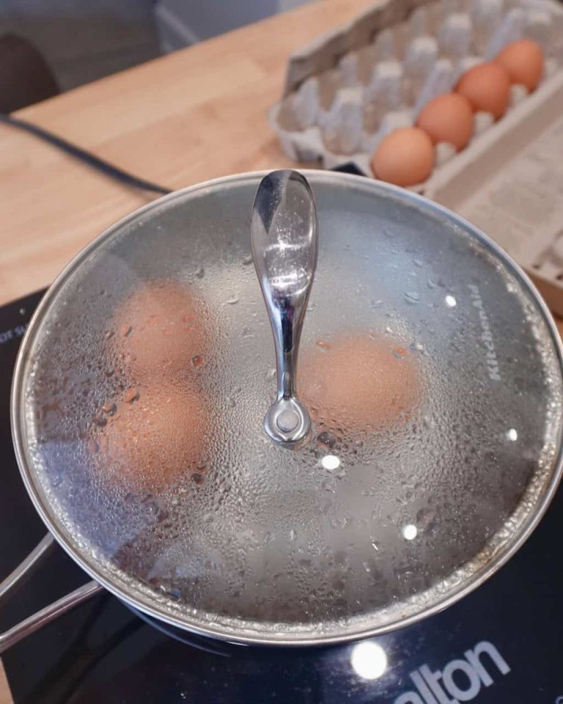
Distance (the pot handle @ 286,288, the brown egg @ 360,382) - 6.4 cm
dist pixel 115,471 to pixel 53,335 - 7.0 cm
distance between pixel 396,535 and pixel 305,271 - 10.7 cm
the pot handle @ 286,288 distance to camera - 35.8 cm
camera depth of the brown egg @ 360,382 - 40.0 cm
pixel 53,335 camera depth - 41.0 cm
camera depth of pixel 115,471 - 38.0 cm
